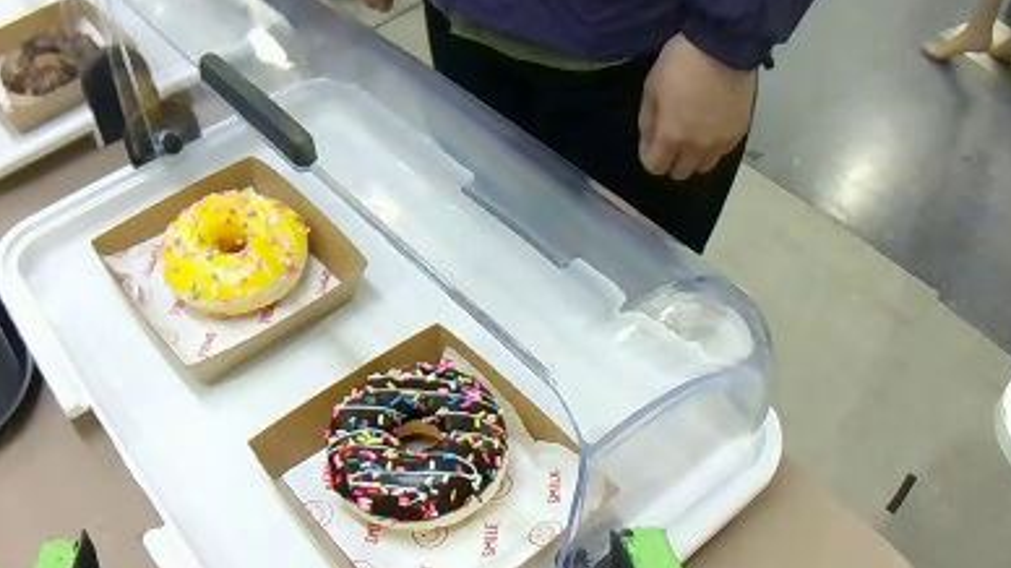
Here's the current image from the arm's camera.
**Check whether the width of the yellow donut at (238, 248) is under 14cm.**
yes

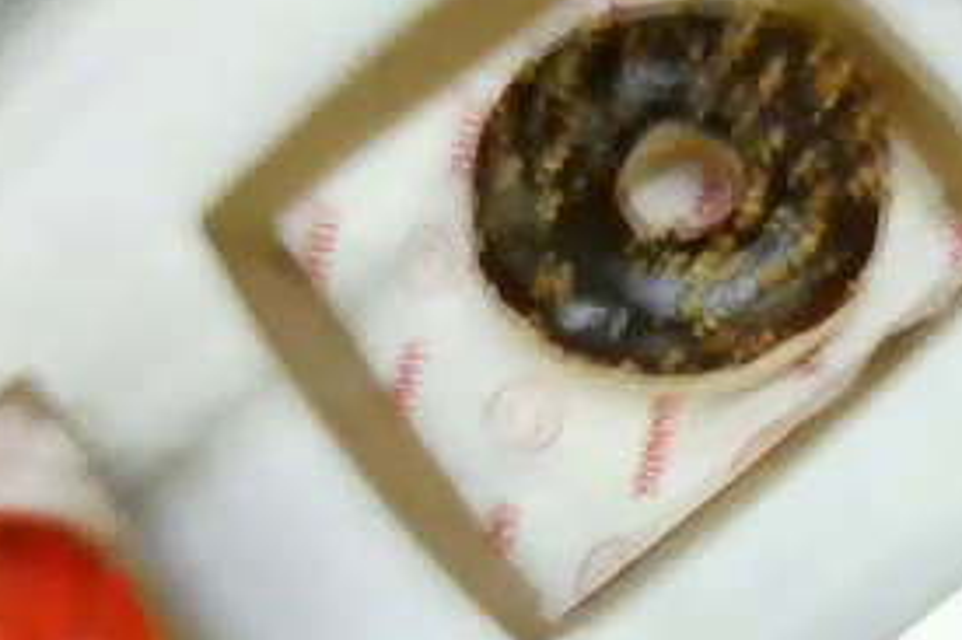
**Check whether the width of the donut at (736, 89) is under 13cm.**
yes

